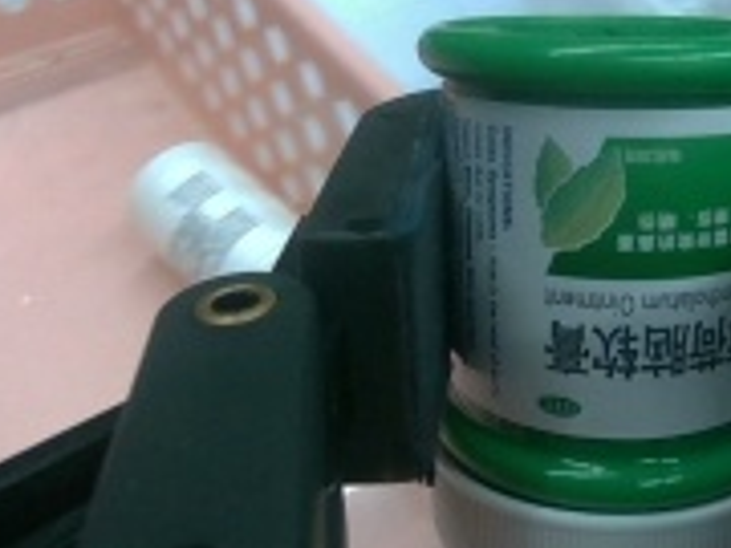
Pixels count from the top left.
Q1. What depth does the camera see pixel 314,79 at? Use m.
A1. 0.20

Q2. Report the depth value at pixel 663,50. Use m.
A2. 0.08

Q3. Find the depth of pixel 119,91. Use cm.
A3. 30

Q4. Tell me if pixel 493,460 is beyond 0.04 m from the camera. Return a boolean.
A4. True

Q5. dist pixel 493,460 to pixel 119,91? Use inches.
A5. 9

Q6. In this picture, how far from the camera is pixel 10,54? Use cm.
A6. 30

